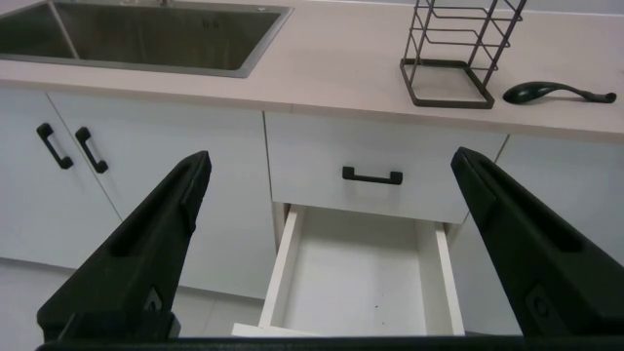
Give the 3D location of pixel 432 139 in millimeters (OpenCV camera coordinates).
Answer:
(191, -67, 502)

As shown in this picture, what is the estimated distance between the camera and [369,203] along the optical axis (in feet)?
2.013

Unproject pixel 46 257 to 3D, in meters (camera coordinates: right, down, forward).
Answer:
(-0.806, 0.229, 0.969)

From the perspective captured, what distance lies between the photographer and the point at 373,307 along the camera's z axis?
67.6 cm

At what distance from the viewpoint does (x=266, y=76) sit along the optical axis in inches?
21.43

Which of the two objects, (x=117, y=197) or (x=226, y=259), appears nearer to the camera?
(x=117, y=197)

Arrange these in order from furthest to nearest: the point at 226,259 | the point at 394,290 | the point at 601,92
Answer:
the point at 226,259
the point at 394,290
the point at 601,92

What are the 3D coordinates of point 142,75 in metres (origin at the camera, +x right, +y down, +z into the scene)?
(-0.288, -0.183, 0.543)

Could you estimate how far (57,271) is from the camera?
1.086 m

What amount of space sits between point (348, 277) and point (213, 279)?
0.399m

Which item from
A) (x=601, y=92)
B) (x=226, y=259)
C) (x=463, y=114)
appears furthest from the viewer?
(x=226, y=259)

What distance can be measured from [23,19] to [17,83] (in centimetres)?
48.3

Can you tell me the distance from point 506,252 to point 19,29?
3.834ft

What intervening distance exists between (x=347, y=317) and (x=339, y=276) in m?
0.093

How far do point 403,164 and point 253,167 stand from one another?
269mm

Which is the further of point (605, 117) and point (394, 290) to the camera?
point (394, 290)

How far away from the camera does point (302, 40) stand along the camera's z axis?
690 millimetres

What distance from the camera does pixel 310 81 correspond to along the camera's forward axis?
21.04 inches

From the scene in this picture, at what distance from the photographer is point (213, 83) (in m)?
0.522

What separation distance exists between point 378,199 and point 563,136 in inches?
11.58

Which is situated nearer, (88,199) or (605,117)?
(605,117)

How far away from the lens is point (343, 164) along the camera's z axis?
1.839ft

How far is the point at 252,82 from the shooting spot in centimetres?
52.7
